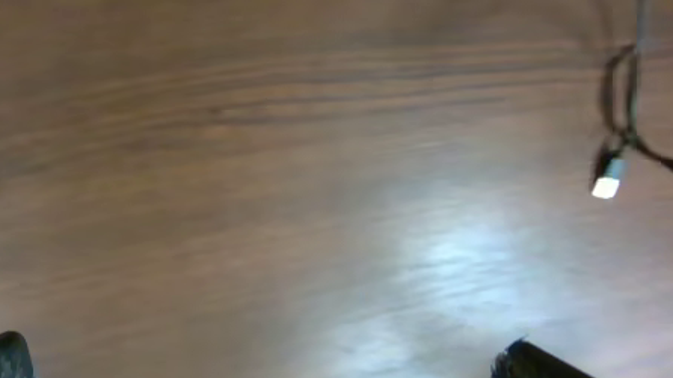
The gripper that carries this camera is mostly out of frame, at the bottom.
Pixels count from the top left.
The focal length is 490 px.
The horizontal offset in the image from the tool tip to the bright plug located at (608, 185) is 254 mm to the right.
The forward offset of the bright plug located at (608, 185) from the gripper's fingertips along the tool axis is 263 mm.
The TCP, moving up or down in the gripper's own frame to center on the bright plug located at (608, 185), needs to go 87 mm down.
